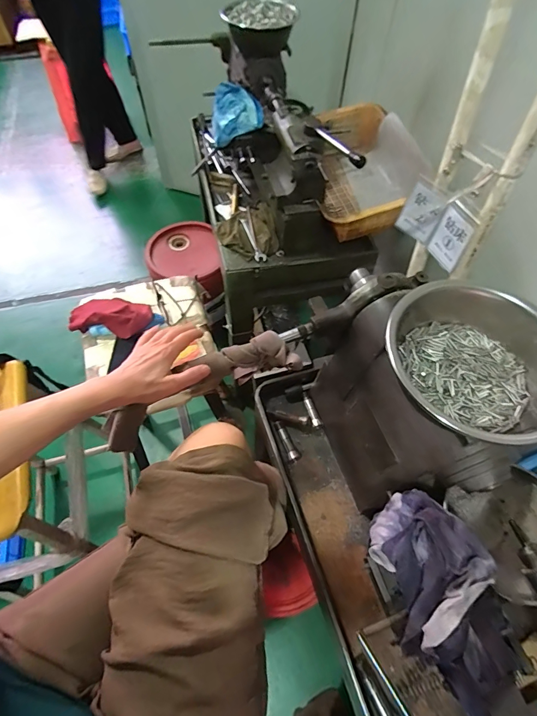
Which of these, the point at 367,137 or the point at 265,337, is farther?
the point at 367,137

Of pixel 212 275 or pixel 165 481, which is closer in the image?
pixel 165 481

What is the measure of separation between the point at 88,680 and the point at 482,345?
52.5 centimetres

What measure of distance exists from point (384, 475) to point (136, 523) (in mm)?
316

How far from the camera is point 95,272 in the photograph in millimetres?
1872

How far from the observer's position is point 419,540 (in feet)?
1.233

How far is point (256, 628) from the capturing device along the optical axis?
0.380 m

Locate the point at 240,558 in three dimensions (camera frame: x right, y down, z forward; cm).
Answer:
(-2.7, 19.9, 37.2)

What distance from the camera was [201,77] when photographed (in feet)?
5.575

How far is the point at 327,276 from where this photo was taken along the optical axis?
91.9cm

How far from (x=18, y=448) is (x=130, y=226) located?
206.0cm

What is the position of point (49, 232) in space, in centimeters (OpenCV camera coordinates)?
(-117.9, -67.7, 201.4)

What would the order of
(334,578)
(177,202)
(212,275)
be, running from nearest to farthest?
(334,578) → (212,275) → (177,202)

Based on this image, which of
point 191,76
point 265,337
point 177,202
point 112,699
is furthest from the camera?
point 177,202

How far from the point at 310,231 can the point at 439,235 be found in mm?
323

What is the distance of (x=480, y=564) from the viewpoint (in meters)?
0.358

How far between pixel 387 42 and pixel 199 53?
0.820 meters

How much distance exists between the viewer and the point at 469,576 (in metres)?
0.351

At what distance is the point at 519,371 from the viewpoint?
0.408m

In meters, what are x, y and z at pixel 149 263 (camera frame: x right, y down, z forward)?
(-0.446, -0.352, 1.400)

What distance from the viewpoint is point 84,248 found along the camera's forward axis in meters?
1.932

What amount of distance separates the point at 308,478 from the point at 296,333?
0.268 meters
